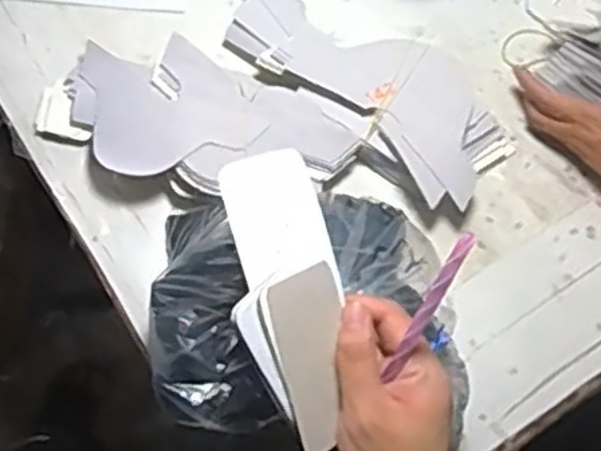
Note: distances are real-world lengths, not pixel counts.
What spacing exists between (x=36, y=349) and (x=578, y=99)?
1.040 meters

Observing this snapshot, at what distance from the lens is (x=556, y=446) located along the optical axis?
31.13 inches

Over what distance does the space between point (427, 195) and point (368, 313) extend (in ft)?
0.637

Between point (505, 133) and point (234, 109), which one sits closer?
point (234, 109)

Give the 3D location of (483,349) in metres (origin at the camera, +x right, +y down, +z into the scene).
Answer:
(0.135, 0.092, 0.667)

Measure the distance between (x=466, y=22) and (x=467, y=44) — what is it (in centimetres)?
2.5

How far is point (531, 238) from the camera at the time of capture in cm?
69.4

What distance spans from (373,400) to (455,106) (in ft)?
0.980

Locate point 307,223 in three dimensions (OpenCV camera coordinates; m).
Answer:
(0.003, -0.002, 0.472)

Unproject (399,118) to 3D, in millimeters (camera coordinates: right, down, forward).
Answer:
(77, -88, 661)

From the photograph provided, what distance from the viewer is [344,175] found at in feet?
2.270

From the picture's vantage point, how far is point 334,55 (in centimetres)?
67.7

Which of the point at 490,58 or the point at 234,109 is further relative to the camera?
the point at 490,58

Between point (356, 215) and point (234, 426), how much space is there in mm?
163

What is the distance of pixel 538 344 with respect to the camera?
26.39 inches

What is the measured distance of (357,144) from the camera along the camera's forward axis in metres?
0.662

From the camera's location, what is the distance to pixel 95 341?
1440 mm

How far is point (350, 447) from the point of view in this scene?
18.05 inches

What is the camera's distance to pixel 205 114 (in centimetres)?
64.6

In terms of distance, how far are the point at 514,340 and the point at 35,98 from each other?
1.457 ft
